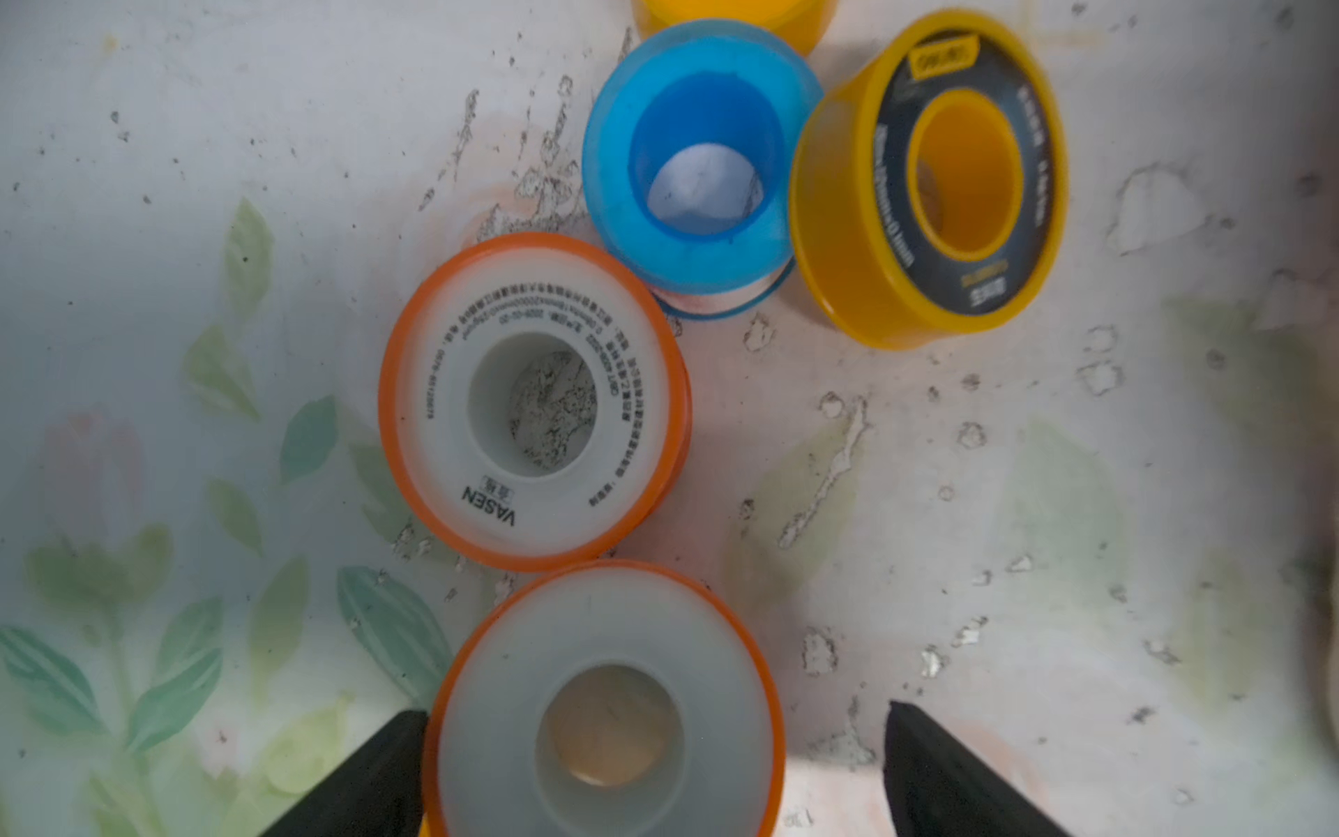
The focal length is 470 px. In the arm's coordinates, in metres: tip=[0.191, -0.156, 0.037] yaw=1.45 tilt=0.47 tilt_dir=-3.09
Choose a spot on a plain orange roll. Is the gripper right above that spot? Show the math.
Plain orange roll: pixel (605, 718)
Going straight down, the gripper lands at: (664, 649)
Error right in the image: about -0.015 m
Error up in the image: about -0.018 m
Image right, in the arm's axes = (cos(yaw), sin(yaw)) = (cos(1.45), sin(1.45)) = (0.121, 0.993)
Image up, in the arm's axes = (-sin(yaw), cos(yaw)) = (-0.993, 0.121)
Move = error right * image right + error up * image up = -0.015 * (0.121, 0.993) + (-0.018) * (-0.993, 0.121) = (0.016, -0.017) m
Target = tip + move = (0.191, -0.156) + (0.016, -0.017) = (0.207, -0.173) m
Distance to move = sqrt(0.016^2 + (-0.017)^2) = 0.023 m
Lined up (within 0.02 m)? 0.023 >= 0.02, so no
